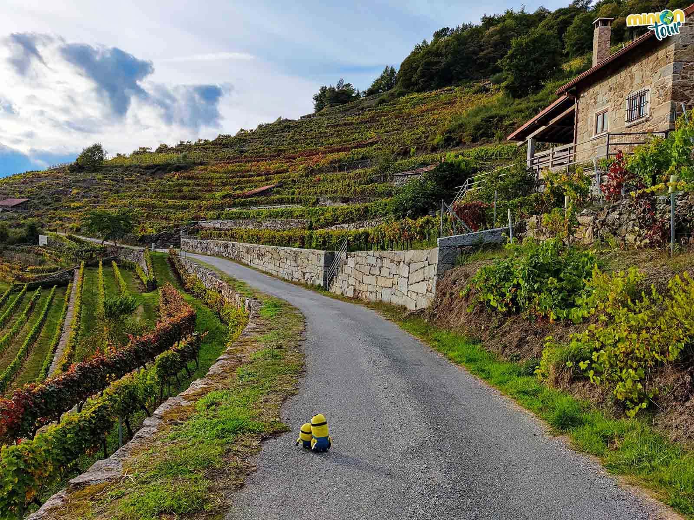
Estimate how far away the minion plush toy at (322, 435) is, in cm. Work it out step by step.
Edge pixels: (320, 413), (321, 452)
Actual span ~ 37.4 cm
Apparent span = sqrt((321 - 320)**2 + (452 - 413)**2) = 39 px
Focal length ~ 420 px
Depth = focal length * actual span / apparent span = 420 * 37.4 / 39 = 402.8 cm
